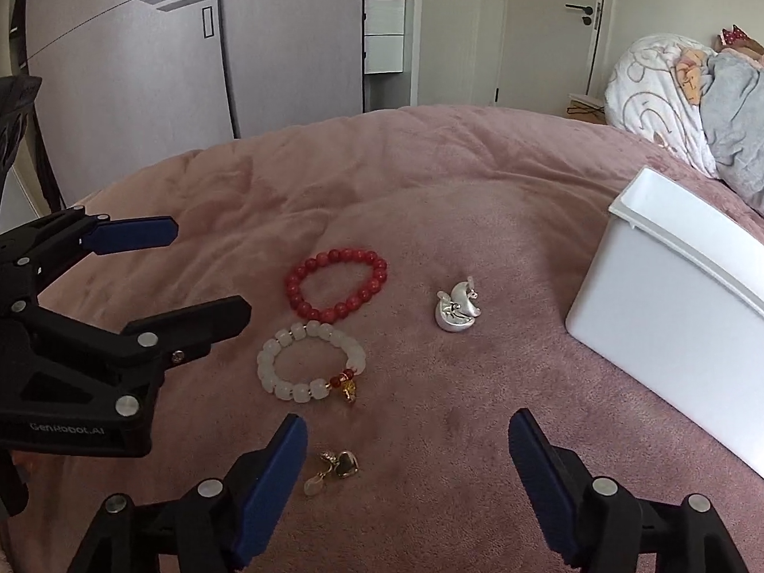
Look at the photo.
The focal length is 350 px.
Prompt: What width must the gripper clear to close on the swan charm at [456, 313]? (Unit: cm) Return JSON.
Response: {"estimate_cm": 2.7}

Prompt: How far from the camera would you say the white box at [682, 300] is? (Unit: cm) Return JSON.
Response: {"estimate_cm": 14.8}

